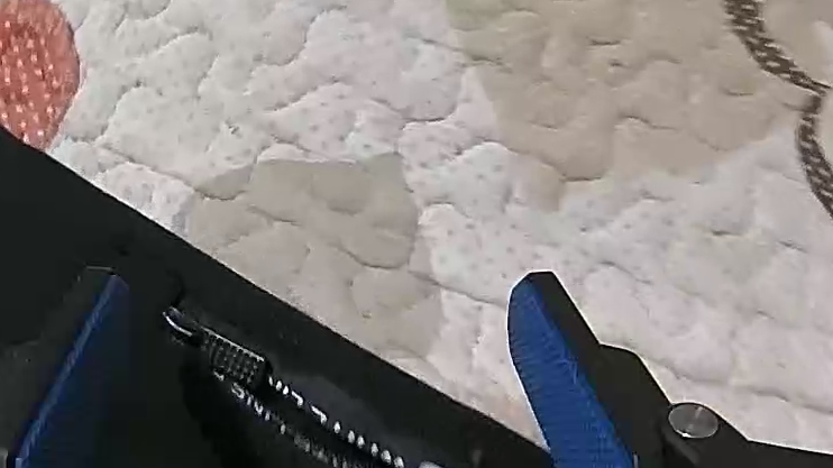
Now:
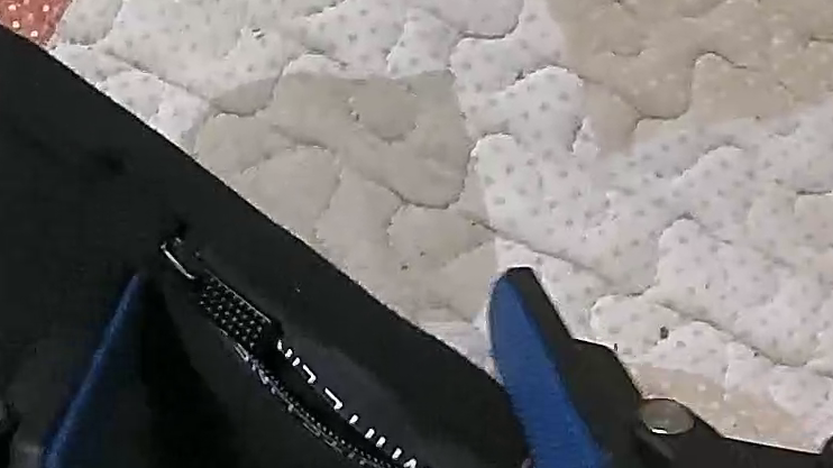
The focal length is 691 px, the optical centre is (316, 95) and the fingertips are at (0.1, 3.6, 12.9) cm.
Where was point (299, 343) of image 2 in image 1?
[292, 379]
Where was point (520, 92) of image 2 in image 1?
[459, 166]
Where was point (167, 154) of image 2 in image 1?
[154, 231]
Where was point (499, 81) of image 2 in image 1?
[440, 158]
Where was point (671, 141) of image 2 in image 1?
[596, 198]
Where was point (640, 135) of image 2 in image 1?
[566, 195]
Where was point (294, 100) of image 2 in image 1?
[267, 184]
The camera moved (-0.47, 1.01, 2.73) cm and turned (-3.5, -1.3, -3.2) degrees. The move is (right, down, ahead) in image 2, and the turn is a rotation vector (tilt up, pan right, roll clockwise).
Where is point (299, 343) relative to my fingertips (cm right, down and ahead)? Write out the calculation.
Match in image 1: (292, 379)
Lens distortion: too large to triangulate
Estimated depth ≈ 10.6 cm
Right of the camera ≈ -0.3 cm
Down from the camera ≈ 4.0 cm
Offset = (right, down, depth) - fingertips = (-0.3, 4.0, 10.6) - (0.1, 3.6, 12.9) = (-0.4, 0.4, -2.3) cm
Between the fingers? yes
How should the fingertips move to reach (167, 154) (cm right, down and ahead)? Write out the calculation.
Match in image 1: (154, 231)
Lens distortion: too large to triangulate
Estimated depth ≈ 13.7 cm
Right of the camera = (x - centre x) · depth / focal length = (167 - 316) · 13.7 / 691 = -3.0 cm
Down from the camera = (y - centre y) · depth / focal length = (154 - 95) · 13.7 / 691 = 1.2 cm
Offset = (right, down, depth) - fingertips = (-3.0, 1.2, 13.7) - (0.1, 3.6, 12.9) = (-3.1, -2.4, 0.8) cm
Between the fingers? no
